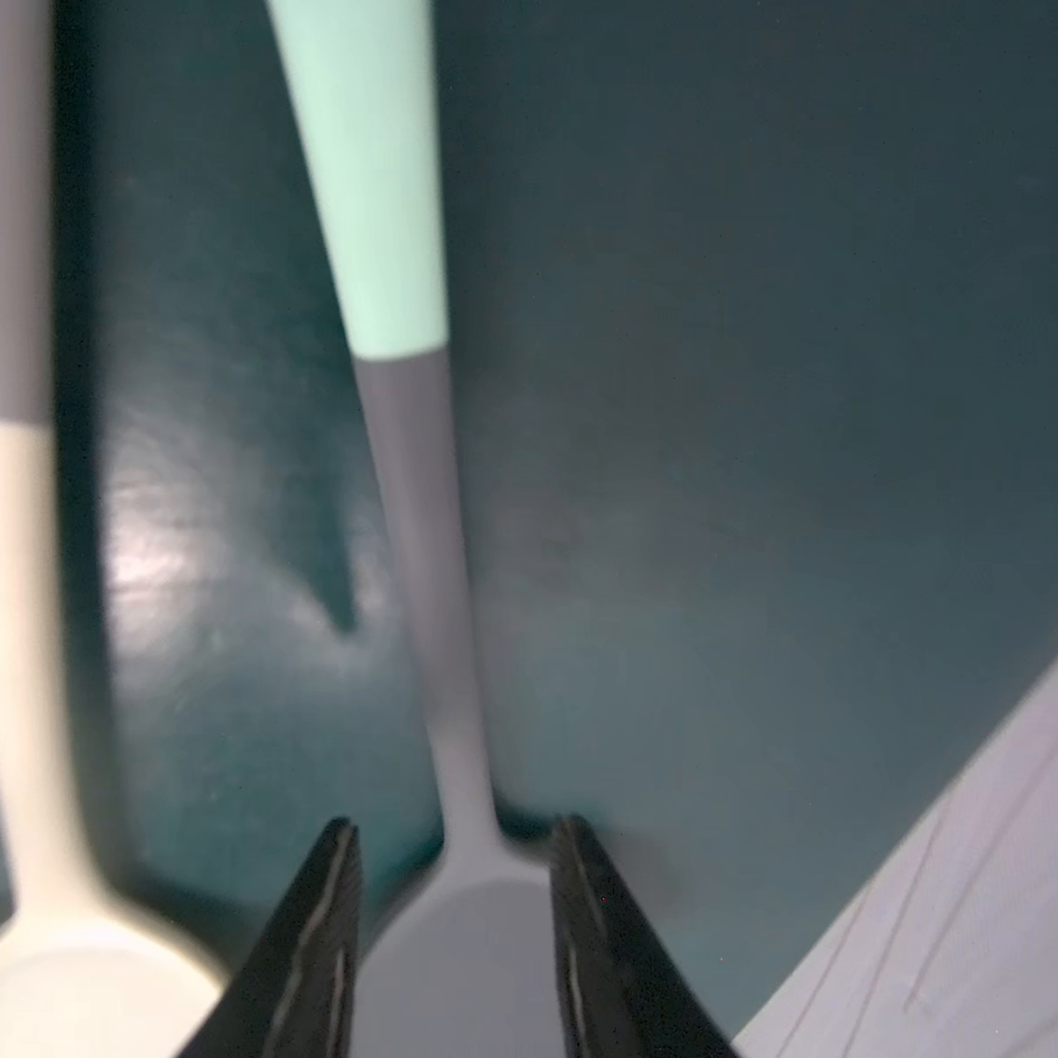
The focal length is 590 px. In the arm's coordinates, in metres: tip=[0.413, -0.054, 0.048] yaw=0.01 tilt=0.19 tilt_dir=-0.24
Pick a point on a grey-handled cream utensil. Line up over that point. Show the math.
Grey-handled cream utensil: pixel (455, 975)
Spot straight below the gripper: (425, 704)
Offset right in the image ≈ 0.007 m
Offset up in the image ≈ -0.094 m
Image right, in the arm's axes = (cos(yaw), sin(yaw)) = (cos(0.01), sin(0.01)) = (1.000, 0.010)
Image up, in the arm's axes = (-sin(yaw), cos(yaw)) = (-0.010, 1.000)
Move = offset right × image right + offset up × image up = 0.007 × (1.000, 0.010) + (-0.094) × (-0.010, 1.000) = (0.008, -0.094) m
Goal = tip + move = (0.413, -0.054) + (0.008, -0.094) = (0.421, -0.148) m
Distance to move = √(0.008² + (-0.094)²) = 0.094 m
Lined up before the move (within 0.02 m)? 0.094 ≥ 0.02, so no
